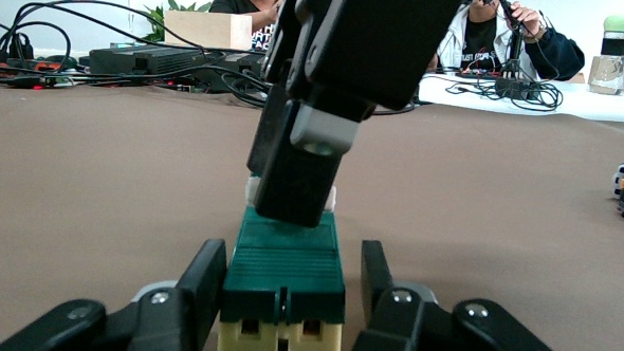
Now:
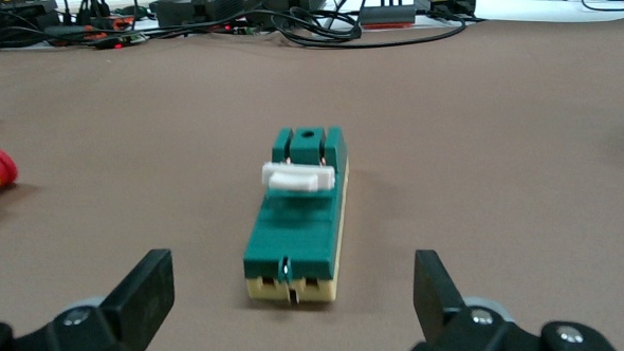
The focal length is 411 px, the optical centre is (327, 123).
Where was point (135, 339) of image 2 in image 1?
on the gripper
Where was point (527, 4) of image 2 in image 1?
[463, 99]
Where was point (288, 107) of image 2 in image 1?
[244, 155]
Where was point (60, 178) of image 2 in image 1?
out of view
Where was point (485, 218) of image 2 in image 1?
[492, 267]
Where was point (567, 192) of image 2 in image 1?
[565, 245]
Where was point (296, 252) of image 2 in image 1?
[297, 283]
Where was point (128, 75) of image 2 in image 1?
[48, 113]
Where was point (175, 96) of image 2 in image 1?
[107, 136]
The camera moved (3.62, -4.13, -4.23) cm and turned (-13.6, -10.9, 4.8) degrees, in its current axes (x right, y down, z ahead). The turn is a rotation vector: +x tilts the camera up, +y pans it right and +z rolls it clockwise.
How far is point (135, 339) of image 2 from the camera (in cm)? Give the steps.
Same point in image 1: it moves with the camera, so can't triangulate
Estimated depth: about 12.2 cm
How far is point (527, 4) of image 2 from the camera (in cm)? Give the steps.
Same point in image 1: (463, 99)
Lens distortion: small
With the camera's turn undone = (463, 99) rotated by (13.6, 10.9, -4.8) degrees = (559, -26)
Disparity in x = 559 - 527 = 32 px
Pixels from centre = 559 - 327 = 232 px
Depth = (focal length * move right - pixels from centre * move ahead) / disparity = (411 * 3.62 - 232 * (-4.23)) / 32 = (1487.82 - (-981.36)) / 32 = 2469.18 / 32 = 77.2 cm
